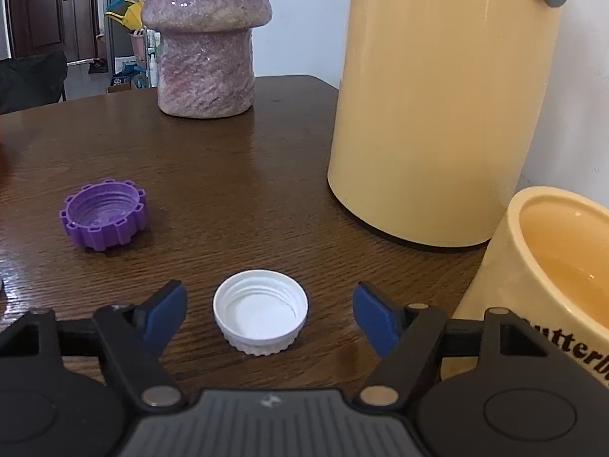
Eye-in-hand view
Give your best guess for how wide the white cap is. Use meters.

0.041 m

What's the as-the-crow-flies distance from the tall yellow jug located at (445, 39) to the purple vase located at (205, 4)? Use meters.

0.222 m

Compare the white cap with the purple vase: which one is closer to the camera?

The white cap

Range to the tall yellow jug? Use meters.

0.156 m

